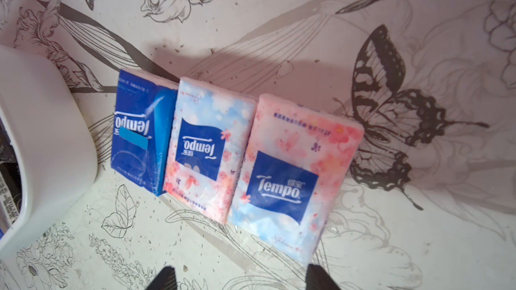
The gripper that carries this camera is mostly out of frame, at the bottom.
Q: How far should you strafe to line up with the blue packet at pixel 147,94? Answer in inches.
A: left: 2.5 inches
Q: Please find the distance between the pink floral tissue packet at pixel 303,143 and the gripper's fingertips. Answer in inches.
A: 2.5 inches
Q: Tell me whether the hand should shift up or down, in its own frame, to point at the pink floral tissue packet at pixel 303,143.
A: up
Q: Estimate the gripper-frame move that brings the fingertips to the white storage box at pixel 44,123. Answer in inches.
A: left: 6.4 inches, up: 1.0 inches and forward: 4.3 inches
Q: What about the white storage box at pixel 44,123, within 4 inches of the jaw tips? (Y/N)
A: N
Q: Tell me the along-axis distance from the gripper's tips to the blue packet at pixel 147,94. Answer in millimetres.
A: 85 millimetres
